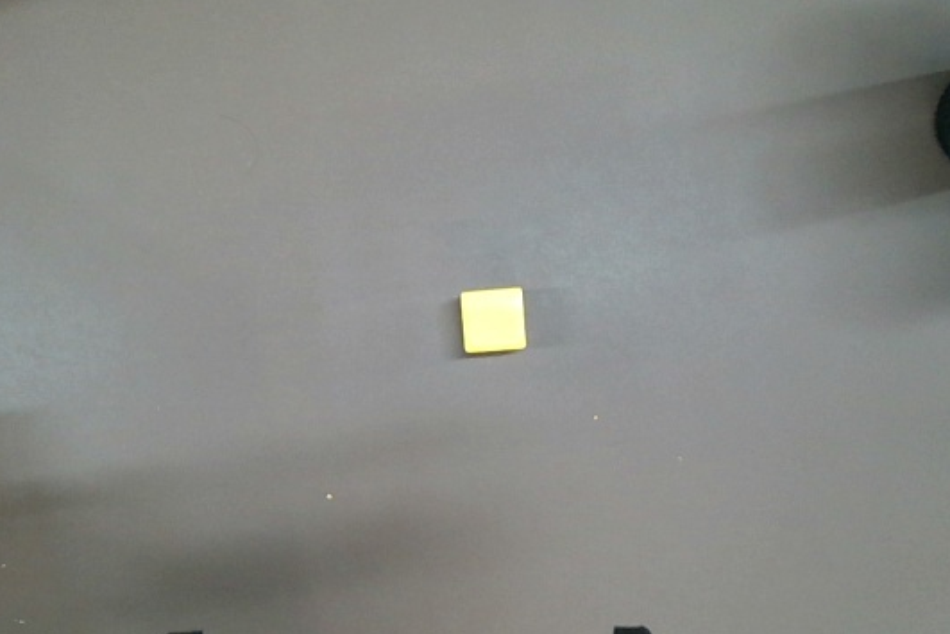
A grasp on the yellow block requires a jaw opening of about 4.8 cm.
